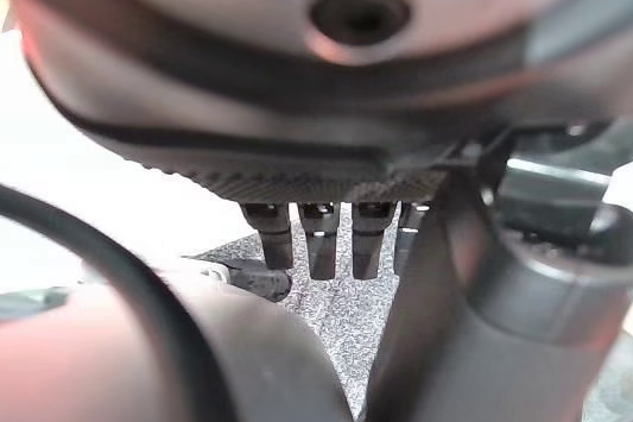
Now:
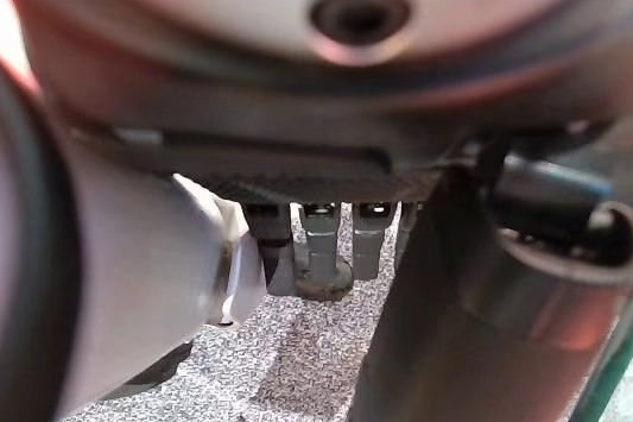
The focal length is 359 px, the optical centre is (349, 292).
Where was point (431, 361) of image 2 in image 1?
on the gripper
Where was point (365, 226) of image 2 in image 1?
on the gripper
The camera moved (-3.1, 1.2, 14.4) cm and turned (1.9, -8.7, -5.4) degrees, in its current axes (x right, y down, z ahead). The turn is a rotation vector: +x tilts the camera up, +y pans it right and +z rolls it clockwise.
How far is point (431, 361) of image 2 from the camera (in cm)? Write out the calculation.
In image 1: it moves with the camera, so can't triangulate
Estimated depth ≈ 6.1 cm
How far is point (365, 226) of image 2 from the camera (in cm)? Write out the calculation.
In image 1: it moves with the camera, so can't triangulate
Estimated depth ≈ 12.8 cm
